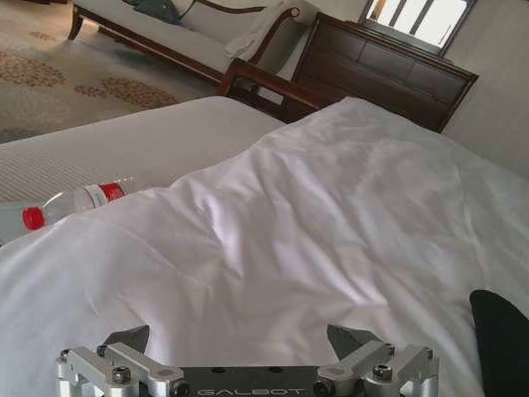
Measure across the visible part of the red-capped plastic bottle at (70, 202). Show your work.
Real size ≈ 18.9 cm
Edges: (23, 220), (133, 179)
Apparent size = √((133 − 23)² + (220 − 179)²) = 117 px
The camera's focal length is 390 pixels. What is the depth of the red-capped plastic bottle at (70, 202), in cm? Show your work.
Depth = focal length × real size / apparent size = 390 × 18.9 / 117 = 63.0 cm
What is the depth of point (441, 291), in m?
0.475
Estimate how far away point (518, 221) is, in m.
0.840
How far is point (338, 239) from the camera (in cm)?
49.9
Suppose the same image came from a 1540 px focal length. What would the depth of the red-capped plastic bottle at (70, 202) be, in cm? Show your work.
Depth = focal length × real size / apparent size = 1540 × 18.9 / 117 = 248.8 cm
